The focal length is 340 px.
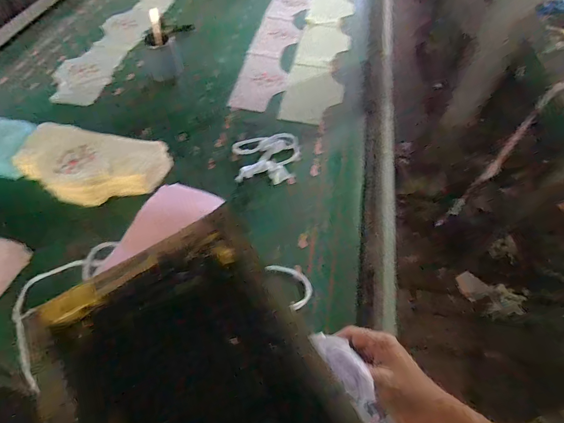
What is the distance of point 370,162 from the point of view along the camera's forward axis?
88.5 centimetres

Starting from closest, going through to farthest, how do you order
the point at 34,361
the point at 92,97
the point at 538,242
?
1. the point at 34,361
2. the point at 92,97
3. the point at 538,242

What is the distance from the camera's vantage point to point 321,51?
116.6 centimetres

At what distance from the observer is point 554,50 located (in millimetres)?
1139

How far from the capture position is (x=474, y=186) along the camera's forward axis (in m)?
1.561

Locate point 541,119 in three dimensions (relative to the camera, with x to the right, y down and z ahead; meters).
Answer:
(0.842, -0.302, 1.162)

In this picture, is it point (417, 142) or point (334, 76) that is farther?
point (417, 142)

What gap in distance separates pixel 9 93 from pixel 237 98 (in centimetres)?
68.4

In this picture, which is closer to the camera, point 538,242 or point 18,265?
point 18,265

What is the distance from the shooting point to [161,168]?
745mm

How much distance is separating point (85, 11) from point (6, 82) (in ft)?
1.638

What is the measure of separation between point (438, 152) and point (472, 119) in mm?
283

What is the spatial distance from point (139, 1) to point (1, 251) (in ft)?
3.975

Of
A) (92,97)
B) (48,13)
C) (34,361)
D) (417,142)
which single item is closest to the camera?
(34,361)

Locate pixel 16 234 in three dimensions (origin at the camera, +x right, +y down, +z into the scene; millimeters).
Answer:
(-549, 47, 657)

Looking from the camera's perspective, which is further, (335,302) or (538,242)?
(538,242)

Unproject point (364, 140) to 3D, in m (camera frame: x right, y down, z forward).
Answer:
(0.223, -0.193, 0.932)

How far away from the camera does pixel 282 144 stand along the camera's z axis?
856 mm

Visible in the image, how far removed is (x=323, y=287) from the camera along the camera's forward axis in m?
0.653

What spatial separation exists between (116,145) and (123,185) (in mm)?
104

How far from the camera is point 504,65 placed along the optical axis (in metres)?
1.348

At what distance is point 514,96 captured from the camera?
1.358 metres

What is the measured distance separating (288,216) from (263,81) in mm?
518
